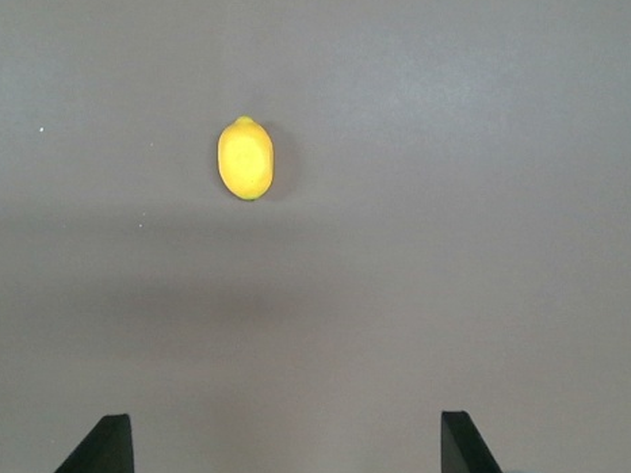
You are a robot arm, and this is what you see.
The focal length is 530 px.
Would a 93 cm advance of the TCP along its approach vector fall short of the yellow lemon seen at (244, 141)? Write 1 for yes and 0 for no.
0
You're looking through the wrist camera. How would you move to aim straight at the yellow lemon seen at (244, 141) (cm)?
left: 6.8 cm / up: 10.8 cm
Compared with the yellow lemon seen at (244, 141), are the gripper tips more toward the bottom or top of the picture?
bottom
